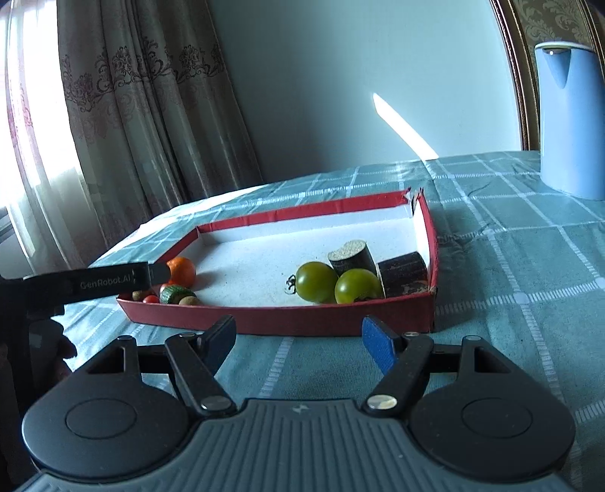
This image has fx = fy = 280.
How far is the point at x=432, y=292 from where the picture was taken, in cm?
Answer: 16 centimetres, roughly.
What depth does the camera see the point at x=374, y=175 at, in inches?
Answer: Roughly 21 inches from the viewpoint.
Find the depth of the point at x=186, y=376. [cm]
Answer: The depth is 7 centimetres.
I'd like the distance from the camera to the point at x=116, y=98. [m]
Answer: Around 0.78 metres.
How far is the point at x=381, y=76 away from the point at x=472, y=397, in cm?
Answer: ~112 centimetres
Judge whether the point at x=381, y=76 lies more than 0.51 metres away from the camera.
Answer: Yes.
